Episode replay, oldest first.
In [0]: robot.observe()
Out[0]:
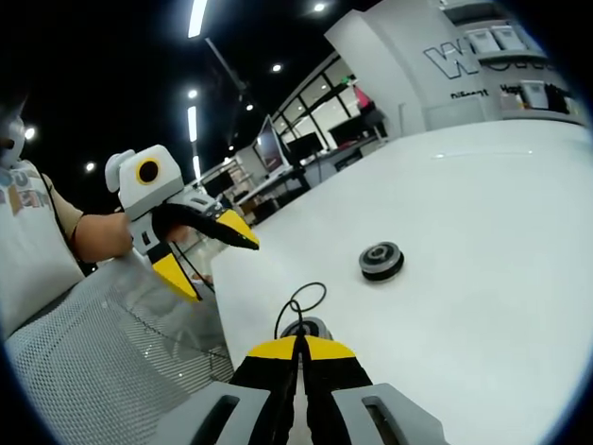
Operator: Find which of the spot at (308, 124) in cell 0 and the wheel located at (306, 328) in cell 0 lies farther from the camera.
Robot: The spot at (308, 124) in cell 0.
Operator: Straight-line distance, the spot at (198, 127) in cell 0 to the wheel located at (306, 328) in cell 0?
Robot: 3.834 m.
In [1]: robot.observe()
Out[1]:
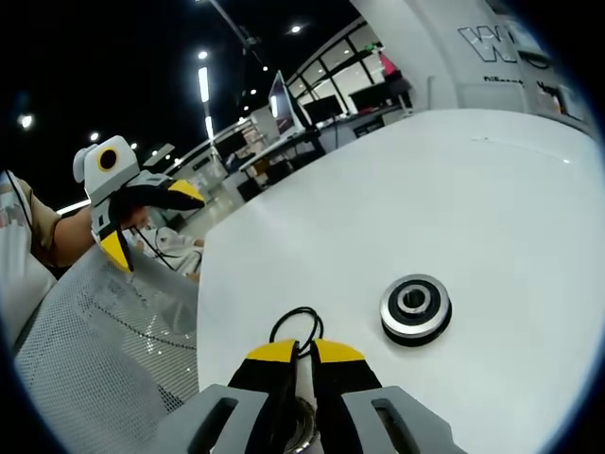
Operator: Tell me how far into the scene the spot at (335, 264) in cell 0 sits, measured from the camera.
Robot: 0.234 m.
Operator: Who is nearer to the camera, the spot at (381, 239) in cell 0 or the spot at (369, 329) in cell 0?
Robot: The spot at (369, 329) in cell 0.
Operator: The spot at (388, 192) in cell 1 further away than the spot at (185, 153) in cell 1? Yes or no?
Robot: No.
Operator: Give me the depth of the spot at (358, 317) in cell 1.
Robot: 0.126 m.
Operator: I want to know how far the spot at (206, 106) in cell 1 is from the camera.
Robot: 2.835 m.
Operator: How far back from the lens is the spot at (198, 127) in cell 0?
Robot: 3.006 m.
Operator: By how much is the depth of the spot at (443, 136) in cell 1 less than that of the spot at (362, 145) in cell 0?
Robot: 1.812 m.
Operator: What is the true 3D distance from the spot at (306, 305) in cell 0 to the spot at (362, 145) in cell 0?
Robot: 2.320 m.
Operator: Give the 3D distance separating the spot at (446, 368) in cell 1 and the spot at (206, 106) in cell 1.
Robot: 4.280 m.
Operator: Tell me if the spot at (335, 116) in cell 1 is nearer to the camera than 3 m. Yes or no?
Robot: Yes.
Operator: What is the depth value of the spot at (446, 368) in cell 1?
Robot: 0.069 m.
